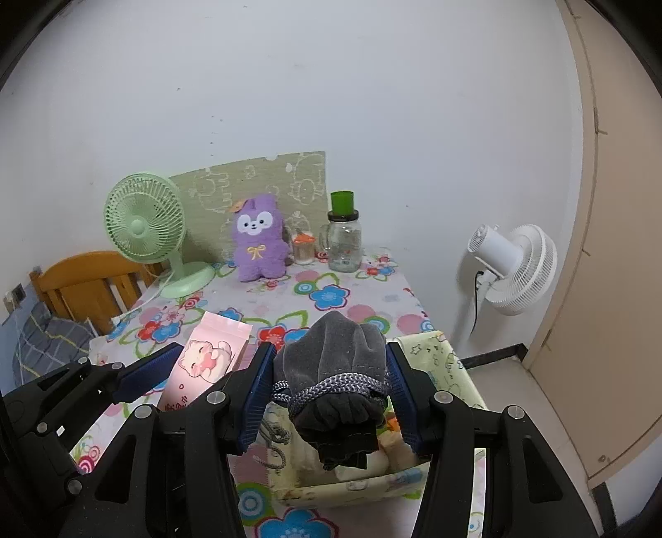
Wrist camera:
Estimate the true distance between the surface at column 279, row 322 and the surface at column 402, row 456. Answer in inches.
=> Looks like 12.6 in.
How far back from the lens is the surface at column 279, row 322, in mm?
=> Estimated at 463 mm.
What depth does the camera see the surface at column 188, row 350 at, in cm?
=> 13.3 cm.
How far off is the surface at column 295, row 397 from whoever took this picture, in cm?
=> Close to 8.7 cm.
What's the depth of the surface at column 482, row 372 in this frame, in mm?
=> 1103 mm from the camera.
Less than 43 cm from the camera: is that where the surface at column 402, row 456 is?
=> Yes.
